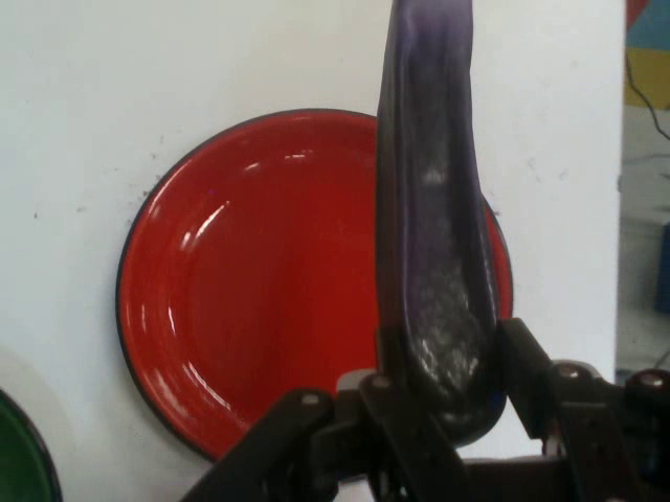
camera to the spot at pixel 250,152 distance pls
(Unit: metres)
0.43 m

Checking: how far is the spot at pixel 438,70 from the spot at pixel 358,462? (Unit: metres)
0.12 m

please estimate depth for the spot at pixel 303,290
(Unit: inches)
17 in

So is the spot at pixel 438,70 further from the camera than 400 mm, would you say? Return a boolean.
False

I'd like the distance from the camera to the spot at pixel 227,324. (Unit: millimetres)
410 mm

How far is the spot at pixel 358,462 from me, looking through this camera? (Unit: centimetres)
13 cm

